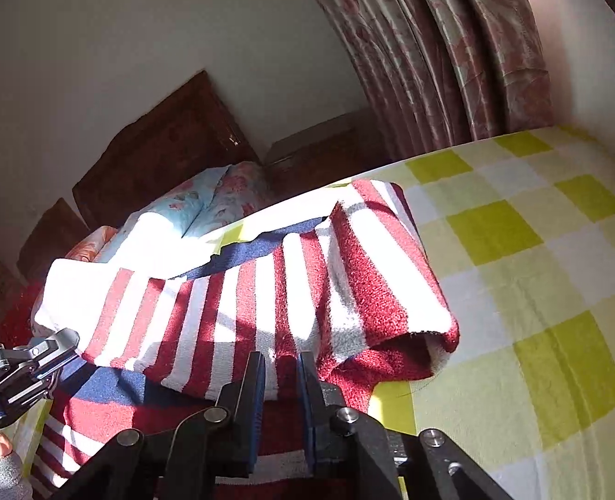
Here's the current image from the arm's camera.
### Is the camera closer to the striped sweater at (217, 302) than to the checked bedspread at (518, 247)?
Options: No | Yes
No

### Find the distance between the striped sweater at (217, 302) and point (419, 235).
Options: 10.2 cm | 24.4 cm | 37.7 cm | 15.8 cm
15.8 cm

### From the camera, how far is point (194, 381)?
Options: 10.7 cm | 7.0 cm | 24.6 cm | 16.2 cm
16.2 cm

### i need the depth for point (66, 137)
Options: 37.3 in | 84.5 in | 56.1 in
56.1 in

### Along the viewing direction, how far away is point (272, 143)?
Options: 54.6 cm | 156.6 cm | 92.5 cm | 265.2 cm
156.6 cm

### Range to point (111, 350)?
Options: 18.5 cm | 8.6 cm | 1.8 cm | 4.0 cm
18.5 cm

